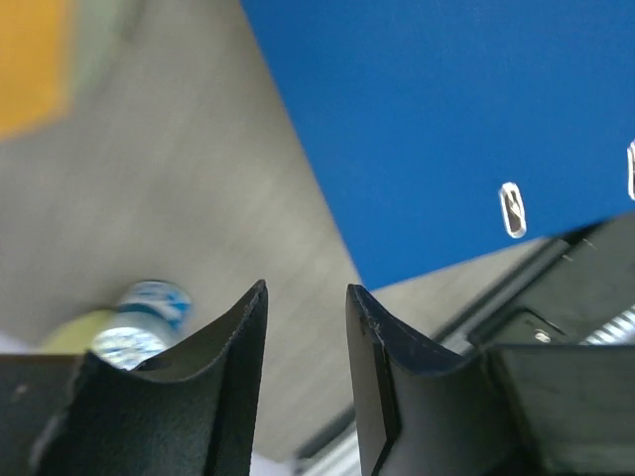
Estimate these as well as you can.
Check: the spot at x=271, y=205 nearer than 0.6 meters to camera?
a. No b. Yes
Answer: b.
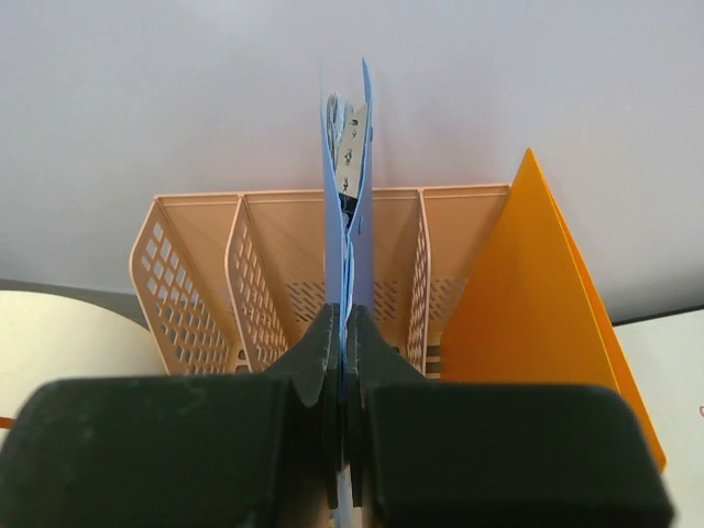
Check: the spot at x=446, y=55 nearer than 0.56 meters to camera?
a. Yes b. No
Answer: a.
